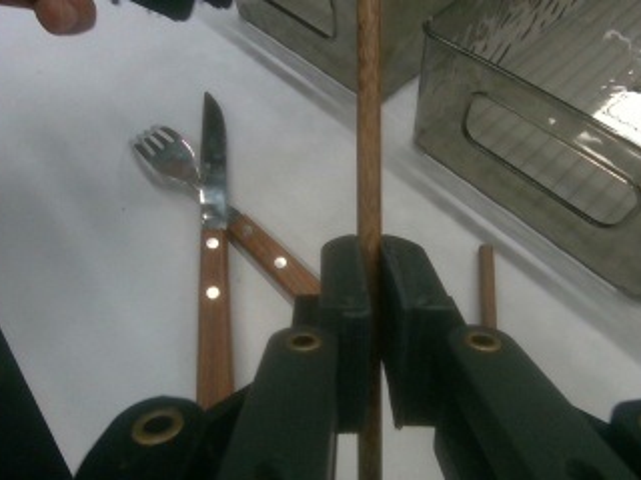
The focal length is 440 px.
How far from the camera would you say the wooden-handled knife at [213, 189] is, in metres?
0.24 metres.
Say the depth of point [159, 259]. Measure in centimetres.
23 centimetres.
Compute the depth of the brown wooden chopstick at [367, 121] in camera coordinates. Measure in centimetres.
9 centimetres.
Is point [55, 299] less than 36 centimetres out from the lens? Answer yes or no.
Yes.
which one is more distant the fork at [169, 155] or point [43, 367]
The fork at [169, 155].
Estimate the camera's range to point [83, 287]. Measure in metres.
0.23 metres.
